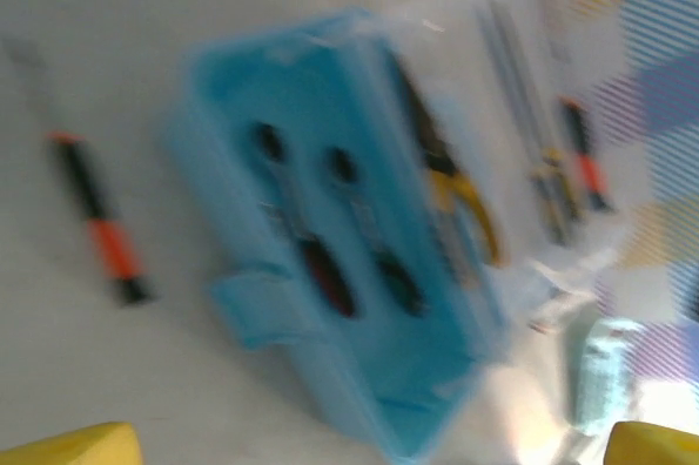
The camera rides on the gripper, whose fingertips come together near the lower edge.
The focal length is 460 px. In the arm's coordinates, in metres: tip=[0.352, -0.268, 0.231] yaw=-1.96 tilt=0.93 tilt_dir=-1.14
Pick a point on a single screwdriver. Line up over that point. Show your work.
Single screwdriver: pixel (100, 220)
Spot straight below the gripper: (110, 391)
Gap right in the image ≈ -0.015 m
Gap up in the image ≈ 0.089 m
Image right, in the arm's axes = (cos(yaw), sin(yaw)) = (cos(-1.96), sin(-1.96)) = (-0.379, -0.925)
Image up, in the arm's axes = (-sin(yaw), cos(yaw)) = (0.925, -0.379)
Move = gap right × image right + gap up × image up = -0.015 × (-0.379, -0.925) + 0.089 × (0.925, -0.379) = (0.088, -0.020) m
Target = tip + move = (0.352, -0.268) + (0.088, -0.020) = (0.440, -0.288) m
Distance to move = √(0.088² + (-0.020)²) = 0.090 m
Lined up before moving (within 0.02 m)? 0.090 ≥ 0.02, so no
